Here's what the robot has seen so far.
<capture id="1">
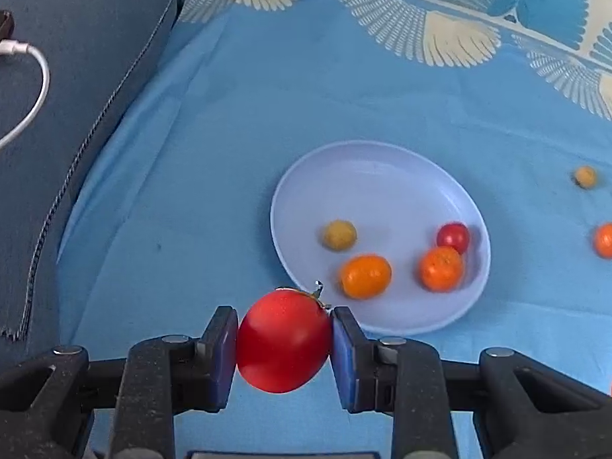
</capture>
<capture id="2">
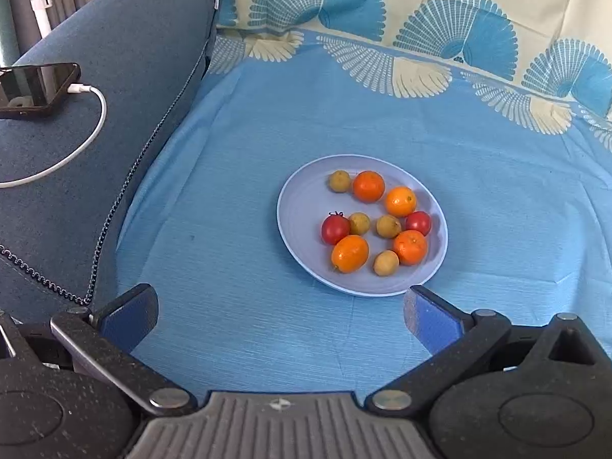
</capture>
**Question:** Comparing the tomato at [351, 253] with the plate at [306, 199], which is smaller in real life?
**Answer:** The tomato.

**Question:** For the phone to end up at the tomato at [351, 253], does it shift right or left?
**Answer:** Right.

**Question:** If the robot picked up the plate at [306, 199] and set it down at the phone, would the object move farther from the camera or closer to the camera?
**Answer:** Closer.

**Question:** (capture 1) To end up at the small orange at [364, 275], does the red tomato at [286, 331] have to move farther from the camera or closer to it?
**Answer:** Farther.

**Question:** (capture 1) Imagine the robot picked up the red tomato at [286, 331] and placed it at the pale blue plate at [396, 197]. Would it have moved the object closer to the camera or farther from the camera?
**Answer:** Farther.

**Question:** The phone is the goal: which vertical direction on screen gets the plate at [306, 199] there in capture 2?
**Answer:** Up.

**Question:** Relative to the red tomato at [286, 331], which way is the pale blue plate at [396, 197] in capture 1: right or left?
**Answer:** Right.

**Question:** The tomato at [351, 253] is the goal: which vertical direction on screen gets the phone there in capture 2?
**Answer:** Down.

